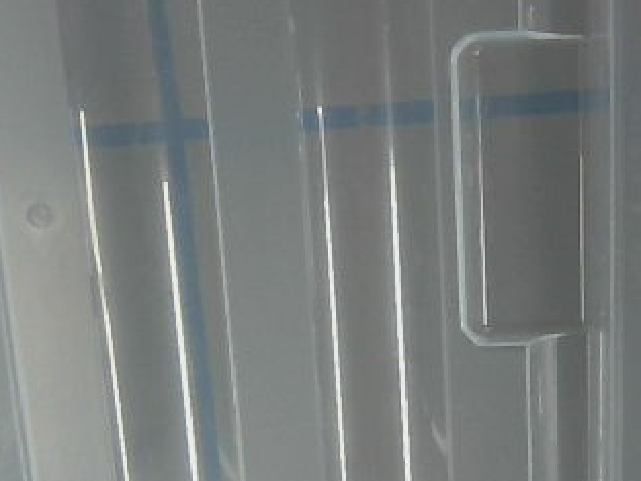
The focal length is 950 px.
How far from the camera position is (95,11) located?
1.457ft

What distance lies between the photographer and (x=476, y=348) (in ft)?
1.484

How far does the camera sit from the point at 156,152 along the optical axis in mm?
452

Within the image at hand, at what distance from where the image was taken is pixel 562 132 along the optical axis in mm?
426

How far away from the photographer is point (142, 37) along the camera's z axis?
0.445m
